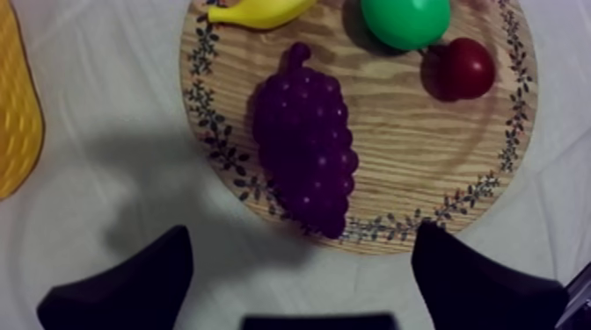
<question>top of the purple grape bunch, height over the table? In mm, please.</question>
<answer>54 mm</answer>
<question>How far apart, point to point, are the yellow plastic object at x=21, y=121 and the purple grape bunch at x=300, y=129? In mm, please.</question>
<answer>218 mm</answer>
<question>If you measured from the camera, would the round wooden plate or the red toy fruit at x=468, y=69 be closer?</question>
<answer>The red toy fruit</answer>
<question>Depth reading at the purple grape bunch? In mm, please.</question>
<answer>214 mm</answer>
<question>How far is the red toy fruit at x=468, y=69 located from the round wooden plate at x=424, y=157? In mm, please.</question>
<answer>84 mm</answer>
